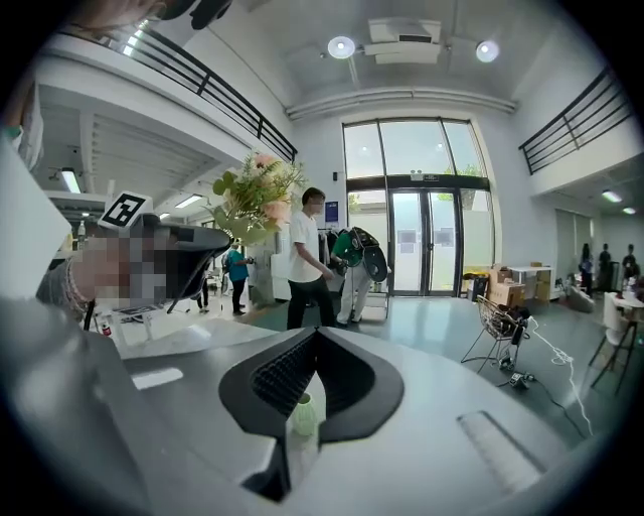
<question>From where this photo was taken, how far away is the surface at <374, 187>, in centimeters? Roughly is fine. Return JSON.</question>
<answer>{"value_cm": 317}</answer>
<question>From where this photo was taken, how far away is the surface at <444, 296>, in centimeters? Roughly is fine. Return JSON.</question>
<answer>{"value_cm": 273}</answer>
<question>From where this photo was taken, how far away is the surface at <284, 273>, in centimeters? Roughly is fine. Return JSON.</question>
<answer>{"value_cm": 312}</answer>
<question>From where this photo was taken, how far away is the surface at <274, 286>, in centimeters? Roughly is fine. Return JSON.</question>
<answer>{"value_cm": 325}</answer>
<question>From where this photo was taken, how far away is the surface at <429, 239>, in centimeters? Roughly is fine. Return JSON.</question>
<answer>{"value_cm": 283}</answer>
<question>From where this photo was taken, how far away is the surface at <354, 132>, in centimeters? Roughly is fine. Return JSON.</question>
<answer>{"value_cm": 327}</answer>
